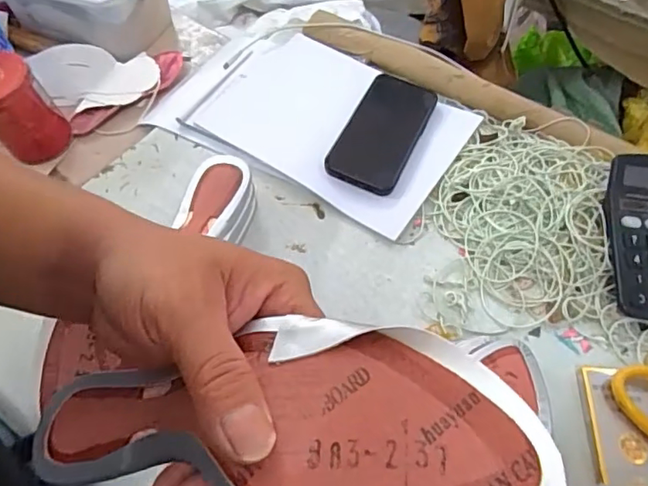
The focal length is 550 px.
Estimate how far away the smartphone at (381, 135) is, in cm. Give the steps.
Opposite edges: (405, 80), (351, 185)
True size across the view ~ 12.6 cm
Apparent size = sqrt((405 - 351)**2 + (185 - 80)**2) = 118 px
Depth = focal length * true size / apparent size = 550 * 12.6 / 118 = 58.7 cm
